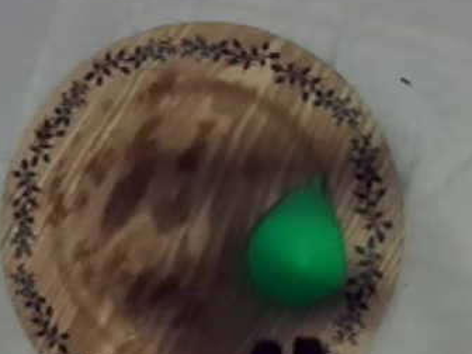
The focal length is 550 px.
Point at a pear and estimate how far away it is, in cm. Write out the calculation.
Position in the image: (298, 250)
Opposite edges: (275, 204), (316, 303)
Apparent size = √((316 − 275)² + (303 − 204)²) = 107 px
Physical size ≈ 6.7 cm
Depth = focal length × physical size / apparent size = 550 × 6.7 / 107 = 34.4 cm
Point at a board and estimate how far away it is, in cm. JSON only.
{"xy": [122, 180], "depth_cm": 38.7}
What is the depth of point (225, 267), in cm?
38.3
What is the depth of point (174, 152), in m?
0.389
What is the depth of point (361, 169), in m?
0.380
